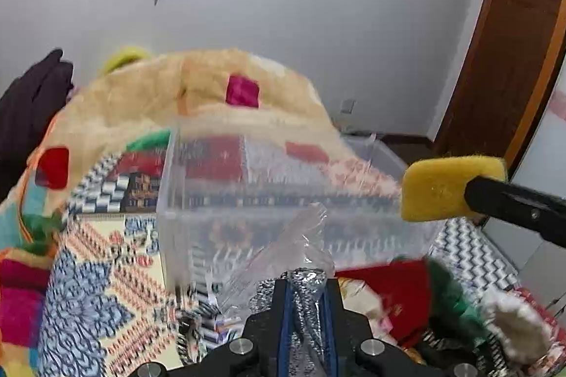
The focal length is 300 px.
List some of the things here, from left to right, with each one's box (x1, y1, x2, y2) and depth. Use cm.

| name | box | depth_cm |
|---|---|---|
| clear plastic box | [156, 131, 441, 290] | 18.4 |
| red cloth | [337, 259, 431, 347] | 17.8 |
| dark green cloth | [425, 258, 489, 348] | 17.7 |
| white cloth | [480, 287, 553, 365] | 21.3 |

